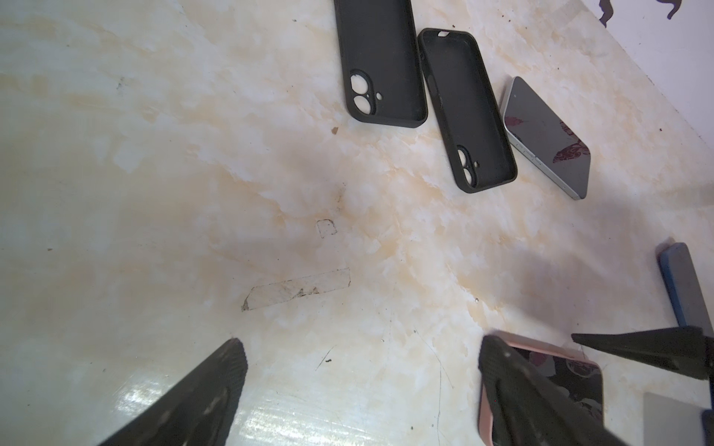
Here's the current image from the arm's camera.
**Question:** which is deeper the surface at x=260, y=304 or the surface at x=556, y=200
A. the surface at x=556, y=200
B. the surface at x=260, y=304
**Answer:** A

**Question:** From this vantage point, how far off is the surface at x=232, y=157?
A. 0.158 m
B. 0.106 m
**Answer:** A

**Question:** Please tell me the depth of the surface at x=417, y=53 as seen from the camera.
A. 0.348 m
B. 0.142 m
C. 0.223 m
**Answer:** C

**Question:** Seen from the camera, which is farther off, the surface at x=134, y=209 or the surface at x=479, y=376?
A. the surface at x=134, y=209
B. the surface at x=479, y=376
**Answer:** B

**Question:** Between the surface at x=391, y=422 and the surface at x=479, y=376, how far is it?
A. 0.393 m
B. 0.858 m
C. 0.180 m
D. 0.082 m
**Answer:** D

**Question:** Let me know the depth of the surface at x=391, y=422.
A. 0.169 m
B. 0.100 m
**Answer:** A

**Question:** need distance the surface at x=417, y=53 to the surface at x=260, y=304
A. 0.389 m
B. 1.141 m
C. 0.666 m
D. 0.227 m
**Answer:** D

